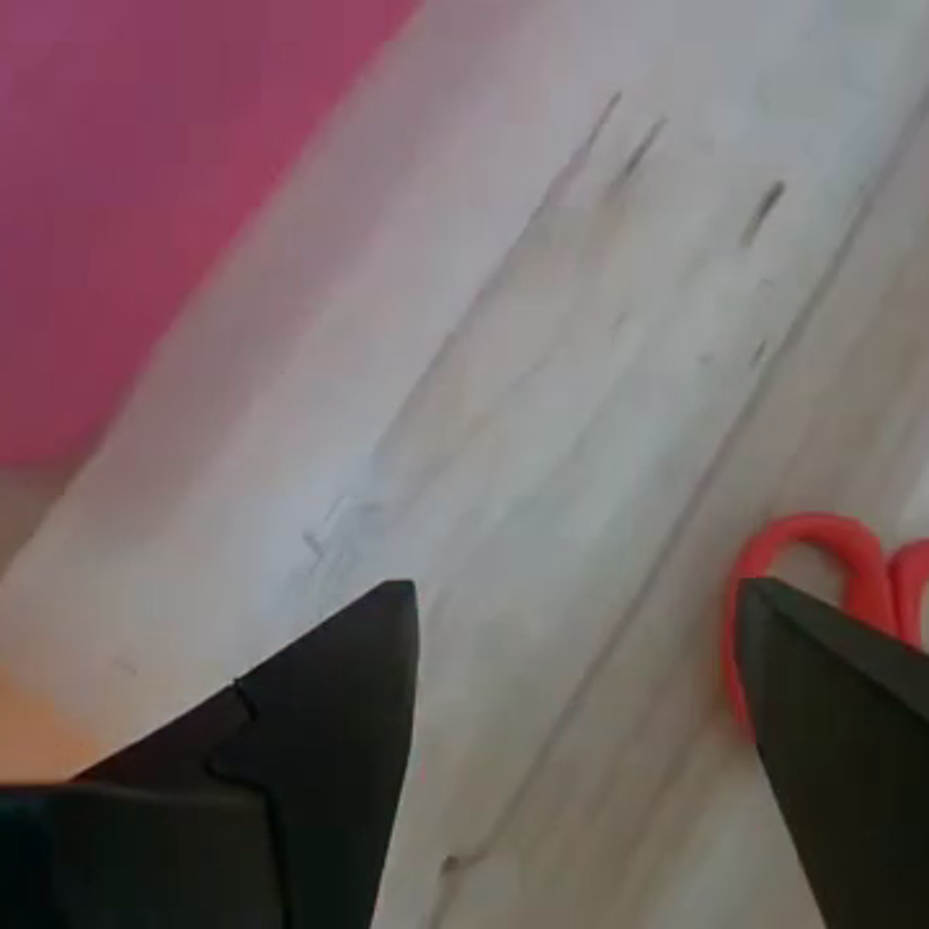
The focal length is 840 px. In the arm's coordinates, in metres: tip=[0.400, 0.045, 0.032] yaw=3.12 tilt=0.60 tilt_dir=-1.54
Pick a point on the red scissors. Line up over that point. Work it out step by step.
Red scissors: at (883, 589)
Where the gripper would land: (580, 637)
Offset right in the picture ~ 0.053 m
Offset up in the picture ~ 0.007 m
Picture right, in the arm's axes = (cos(yaw), sin(yaw)) = (cos(3.12), sin(3.12)) = (-1.000, 0.022)
Picture up, in the arm's axes = (-sin(yaw), cos(yaw)) = (-0.022, -1.000)
Move = offset right * picture right + offset up * picture up = 0.053 * (-1.000, 0.022) + 0.007 * (-0.022, -1.000) = (-0.053, -0.006) m
Target = tip + move = (0.400, 0.045) + (-0.053, -0.006) = (0.347, 0.039) m
Distance to move = sqrt((-0.053)**2 + (-0.006)**2) = 0.053 m
Already lined up (within 0.02 m)? 0.053 >= 0.02, so no
